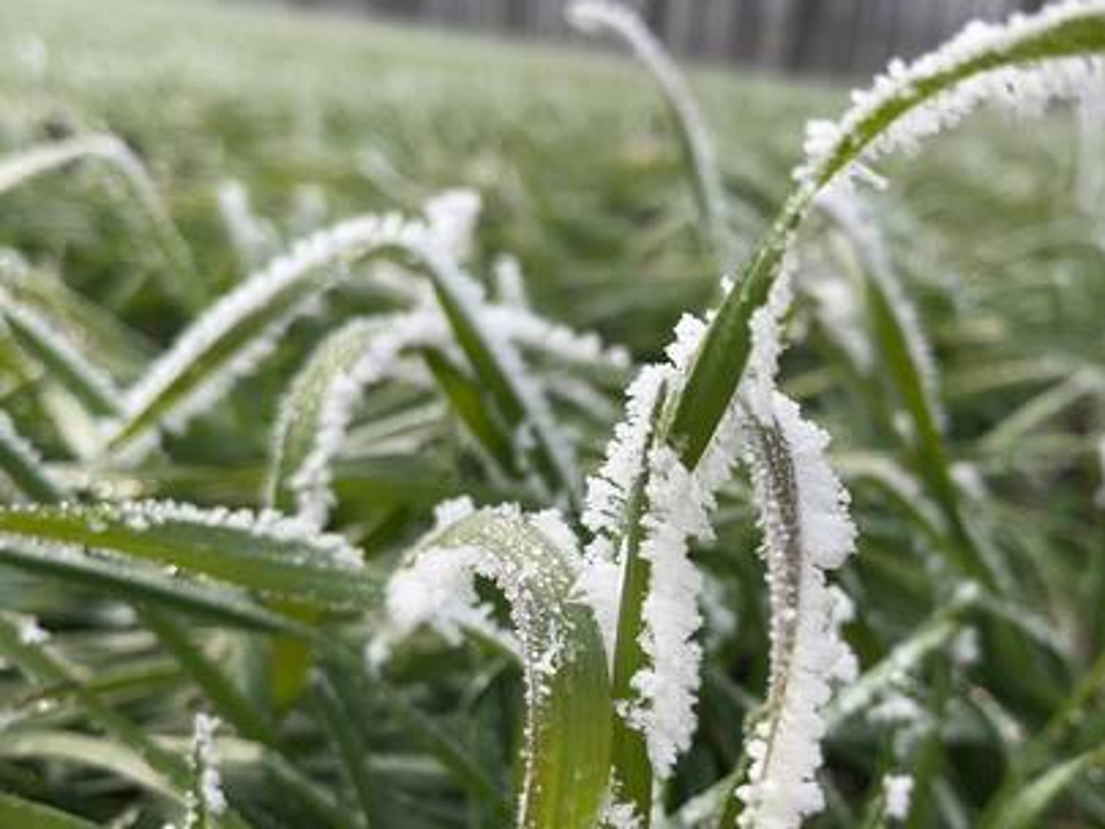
Query: Guess how far the green grass blade @ (909, 372) is from the lens.
Result: 10.6 in
Query: I'm about to grab the green grass blade @ (909, 372). How wide is it?
Result: 0.2 in
